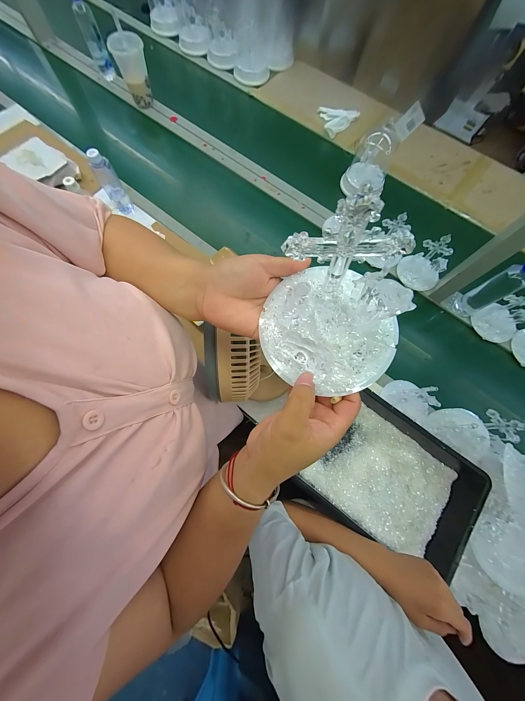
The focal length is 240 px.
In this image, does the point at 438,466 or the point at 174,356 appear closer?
the point at 174,356

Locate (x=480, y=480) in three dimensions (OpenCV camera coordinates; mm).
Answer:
(500, 297, 546)

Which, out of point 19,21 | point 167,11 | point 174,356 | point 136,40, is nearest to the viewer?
point 174,356

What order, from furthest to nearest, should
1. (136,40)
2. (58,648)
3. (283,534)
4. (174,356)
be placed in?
(136,40), (283,534), (174,356), (58,648)

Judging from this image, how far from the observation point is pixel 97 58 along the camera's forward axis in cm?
101.3

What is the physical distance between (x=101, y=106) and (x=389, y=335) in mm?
1733

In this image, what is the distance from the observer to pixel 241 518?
0.22 metres

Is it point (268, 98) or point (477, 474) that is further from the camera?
point (268, 98)

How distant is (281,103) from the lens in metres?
1.10

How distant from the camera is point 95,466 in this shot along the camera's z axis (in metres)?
0.18

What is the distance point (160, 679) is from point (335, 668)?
1.41 metres

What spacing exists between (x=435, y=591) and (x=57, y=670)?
1.689 ft

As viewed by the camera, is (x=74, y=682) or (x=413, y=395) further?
(x=413, y=395)

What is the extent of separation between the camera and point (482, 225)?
0.85 meters

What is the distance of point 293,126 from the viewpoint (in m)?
1.03

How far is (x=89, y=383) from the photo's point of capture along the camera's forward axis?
0.589 ft

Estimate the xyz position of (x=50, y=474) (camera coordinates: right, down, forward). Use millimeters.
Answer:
(-141, 82, 158)

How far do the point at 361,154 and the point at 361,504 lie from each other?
3.503 feet

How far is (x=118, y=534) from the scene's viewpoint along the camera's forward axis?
18.2 centimetres

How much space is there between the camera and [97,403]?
0.18 meters

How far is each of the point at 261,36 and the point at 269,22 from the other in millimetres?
45

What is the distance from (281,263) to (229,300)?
2.51 inches

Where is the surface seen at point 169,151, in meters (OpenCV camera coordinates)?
(-0.421, -0.896, 1.074)
